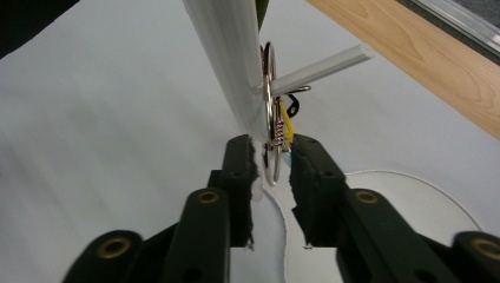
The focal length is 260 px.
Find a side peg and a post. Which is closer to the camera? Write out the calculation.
Side peg: at (321, 67), depth ≈ 10.9 cm
Post: at (228, 53), depth ≈ 8.5 cm
Compare the depths: 8.5 < 10.9
Closer to the camera: post
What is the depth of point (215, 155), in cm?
26.7
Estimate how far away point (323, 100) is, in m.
0.269
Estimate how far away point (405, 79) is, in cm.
26.4
